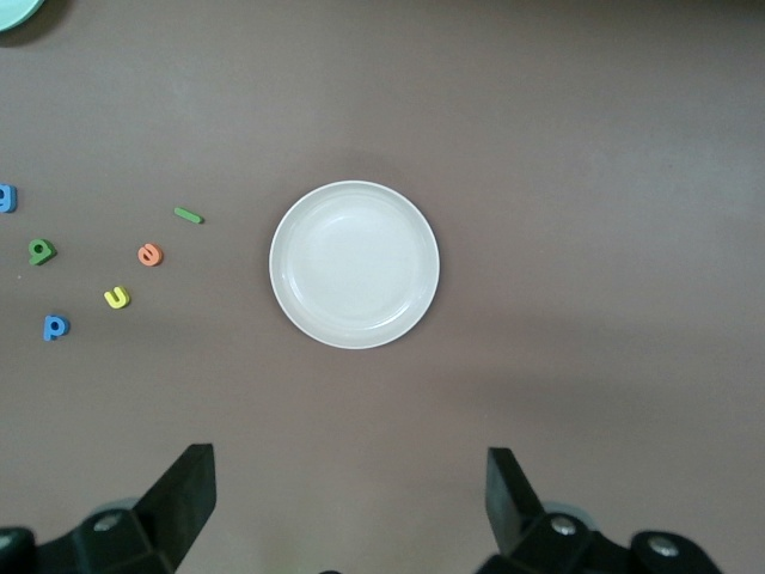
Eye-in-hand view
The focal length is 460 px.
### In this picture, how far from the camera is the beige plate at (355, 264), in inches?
22.1

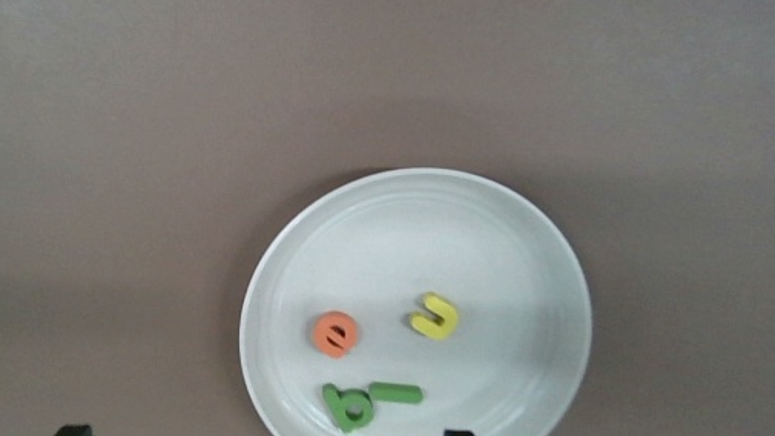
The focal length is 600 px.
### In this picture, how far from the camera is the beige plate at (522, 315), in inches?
13.6

